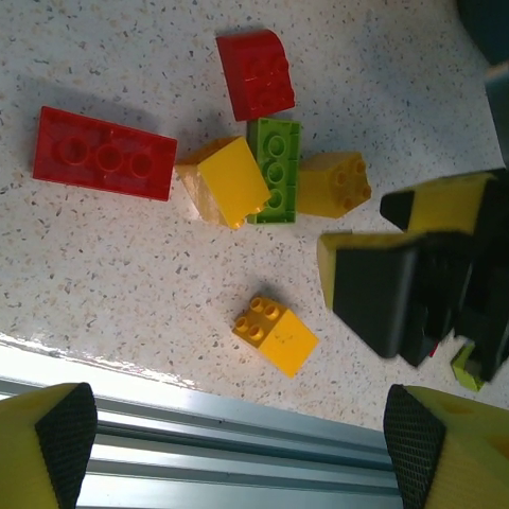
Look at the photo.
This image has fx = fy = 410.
So how far away from us is the green brick at (273, 138) in this picture (cm)?
Answer: 24.9 centimeters.
Jaw opening for the yellow brick at (224, 180) (cm)?
Answer: 4.1 centimeters.
What's the camera's distance to the yellow brick at (224, 180) (cm)?
Answer: 21.5 centimeters.
